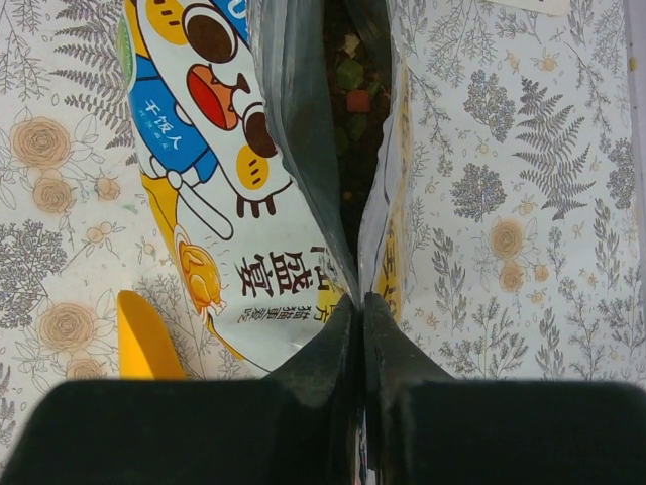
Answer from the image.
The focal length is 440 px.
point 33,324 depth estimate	36.7 centimeters
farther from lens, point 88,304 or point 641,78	point 641,78
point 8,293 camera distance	36.3 centimeters
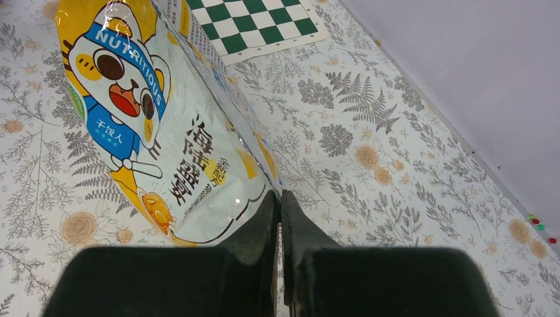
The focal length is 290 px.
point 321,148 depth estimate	46.6 centimeters
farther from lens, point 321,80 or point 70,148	point 321,80
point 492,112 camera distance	48.2 centimeters
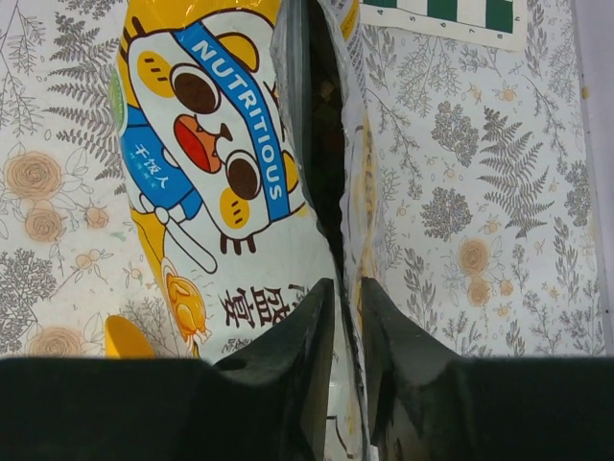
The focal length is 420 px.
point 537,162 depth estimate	46.9 centimeters
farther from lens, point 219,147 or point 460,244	point 460,244
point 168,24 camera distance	19.2 centimeters
